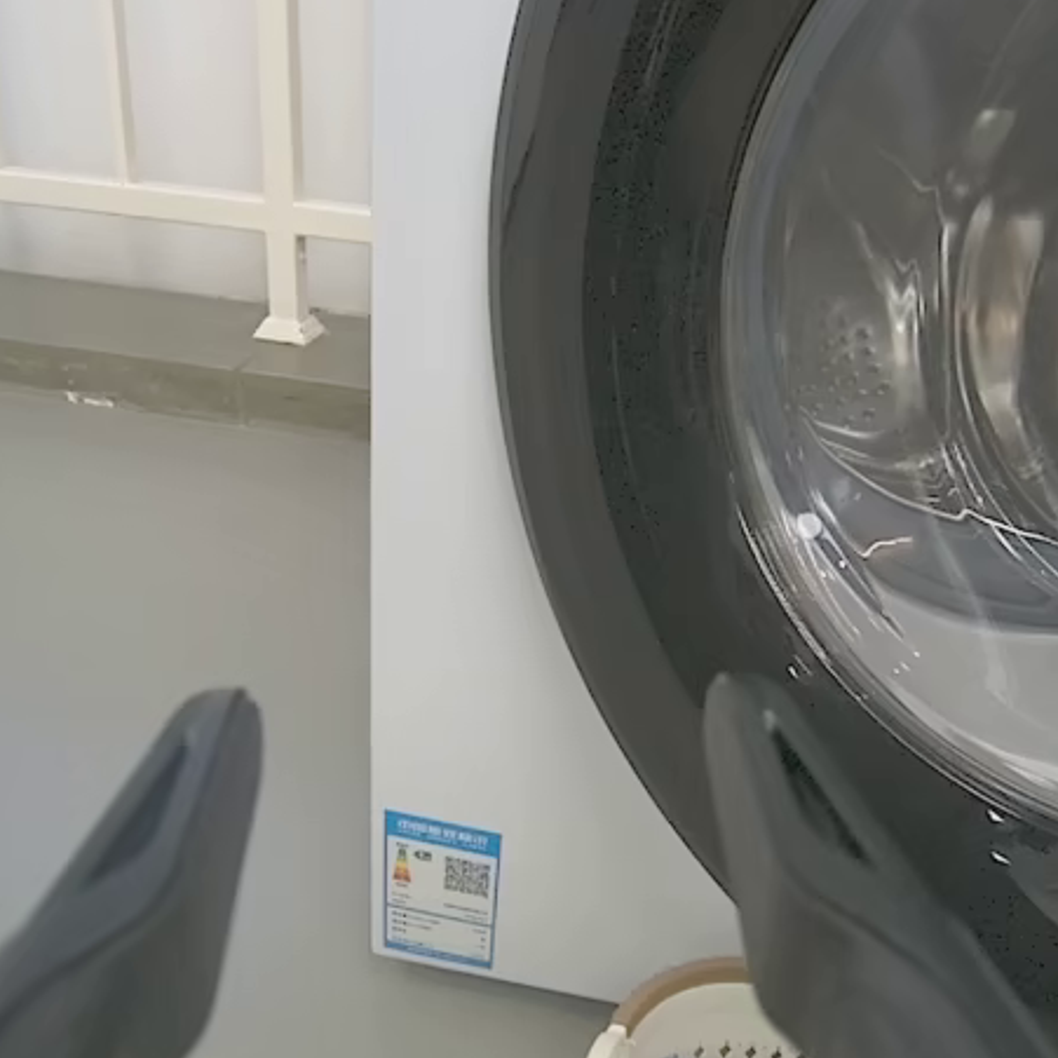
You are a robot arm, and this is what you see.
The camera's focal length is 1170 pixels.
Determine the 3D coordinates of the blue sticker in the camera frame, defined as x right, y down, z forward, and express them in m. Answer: (-0.035, 0.182, 0.608)
